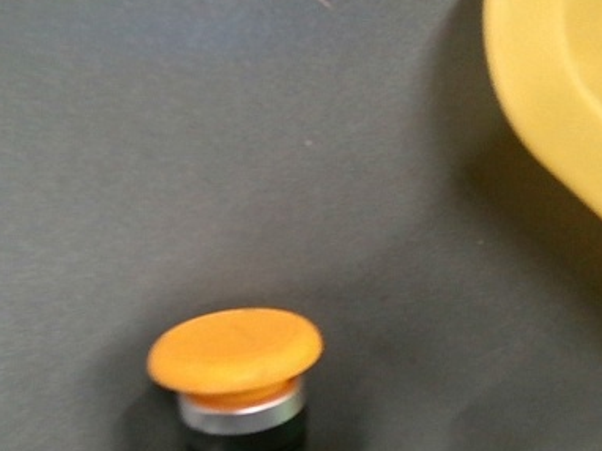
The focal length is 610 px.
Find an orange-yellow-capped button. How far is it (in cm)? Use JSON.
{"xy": [238, 357], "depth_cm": 13.1}
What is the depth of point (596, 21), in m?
0.14
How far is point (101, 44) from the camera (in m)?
0.14
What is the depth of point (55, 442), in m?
0.17
